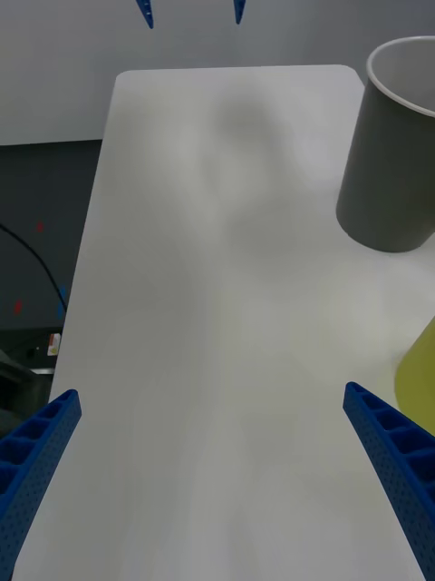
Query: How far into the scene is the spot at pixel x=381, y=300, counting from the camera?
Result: 51.0 cm.
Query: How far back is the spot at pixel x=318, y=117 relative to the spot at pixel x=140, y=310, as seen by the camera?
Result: 28.4 cm.
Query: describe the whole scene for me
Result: A wrist or gripper camera looks over a mostly empty white table with rounded corners. A gray cup stands toward the upper right, and a yellow-green object is cut off by the right edge below it. Blue fingers reach in from the lower corners, and the dark area left of the table has a black cable.
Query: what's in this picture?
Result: A white tabletop seen between blue gripper fingers, with a dark gray cup and part of a yellow-green object at the right edge.
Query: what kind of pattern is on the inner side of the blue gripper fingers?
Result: They have a row of ribbed, hollow cells.
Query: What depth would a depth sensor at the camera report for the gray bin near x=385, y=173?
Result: 45.5 cm.
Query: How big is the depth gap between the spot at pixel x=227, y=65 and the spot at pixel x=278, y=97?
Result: 87.3 cm.
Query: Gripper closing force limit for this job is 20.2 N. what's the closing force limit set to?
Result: The closing force limit is 20.2 N.
